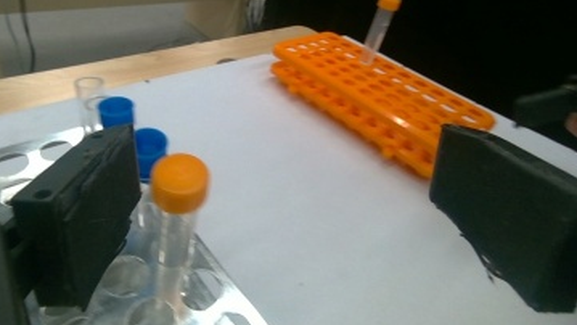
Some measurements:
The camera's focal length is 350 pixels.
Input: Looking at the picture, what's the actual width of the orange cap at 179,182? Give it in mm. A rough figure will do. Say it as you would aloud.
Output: twenty millimetres
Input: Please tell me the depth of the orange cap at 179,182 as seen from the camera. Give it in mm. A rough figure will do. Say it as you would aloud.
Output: one hundred twenty-two millimetres
